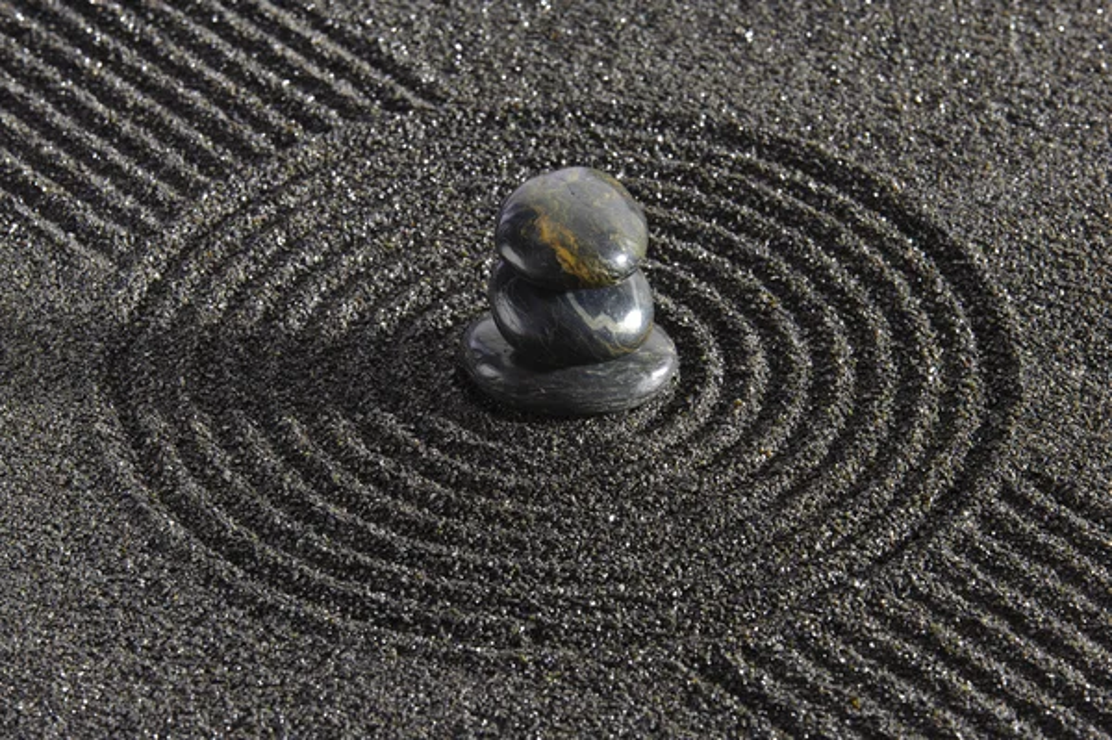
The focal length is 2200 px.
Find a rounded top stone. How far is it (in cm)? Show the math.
Position in the image: (573, 230)
Endpoints: (497, 227), (647, 232)
Apparent size = sqrt((647 - 497)^2 + (232 - 227)^2) = 150 px
Real size: about 4.1 cm
Depth = focal length * real size / apparent size = 2200 * 4.1 / 150 = 60.1 cm
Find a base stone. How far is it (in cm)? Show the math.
Position in the image: (569, 379)
Endpoints: (464, 368), (668, 381)
Apparent size = sqrt((668 - 464)^2 + (381 - 368)^2) = 204 px
Real size: about 5.9 cm
Depth = focal length * real size / apparent size = 2200 * 5.9 / 204 = 63.6 cm
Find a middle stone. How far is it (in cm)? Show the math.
Position in the image: (571, 318)
Endpoints: (492, 312), (651, 323)
Apparent size = sqrt((651 - 492)^2 + (323 - 312)^2) = 159 px
Real size: about 4.5 cm
Depth = focal length * real size / apparent size = 2200 * 4.5 / 159 = 62.3 cm
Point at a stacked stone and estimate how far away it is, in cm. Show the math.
Position in the image: (569, 301)
Endpoints: (569, 412), (571, 167)
Apparent size = sqrt((571 - 569)^2 + (412 - 167)^2) = 245 px
Real size: about 6.9 cm
Depth = focal length * real size / apparent size = 2200 * 6.9 / 245 = 62.0 cm
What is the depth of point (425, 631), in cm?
59.5
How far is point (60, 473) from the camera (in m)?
0.62
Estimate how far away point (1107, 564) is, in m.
0.61
